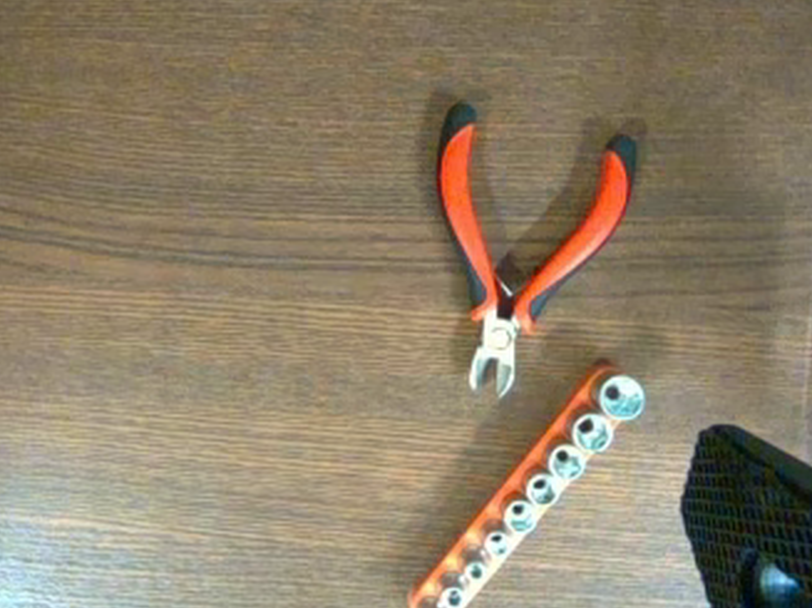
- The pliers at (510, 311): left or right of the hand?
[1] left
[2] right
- 2
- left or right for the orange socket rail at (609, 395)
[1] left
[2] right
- 2
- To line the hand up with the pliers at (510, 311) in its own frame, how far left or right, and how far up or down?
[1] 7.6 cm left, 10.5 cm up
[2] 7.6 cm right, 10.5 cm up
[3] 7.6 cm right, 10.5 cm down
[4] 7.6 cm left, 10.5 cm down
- 3
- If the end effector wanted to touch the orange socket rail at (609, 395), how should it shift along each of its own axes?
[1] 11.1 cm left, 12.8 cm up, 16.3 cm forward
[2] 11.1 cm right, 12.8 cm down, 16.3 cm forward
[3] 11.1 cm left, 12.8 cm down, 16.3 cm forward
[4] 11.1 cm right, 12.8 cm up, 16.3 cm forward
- 2
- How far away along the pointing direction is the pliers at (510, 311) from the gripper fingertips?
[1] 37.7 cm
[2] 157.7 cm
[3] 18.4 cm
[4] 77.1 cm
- 3
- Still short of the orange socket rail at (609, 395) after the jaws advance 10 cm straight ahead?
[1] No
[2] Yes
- 2
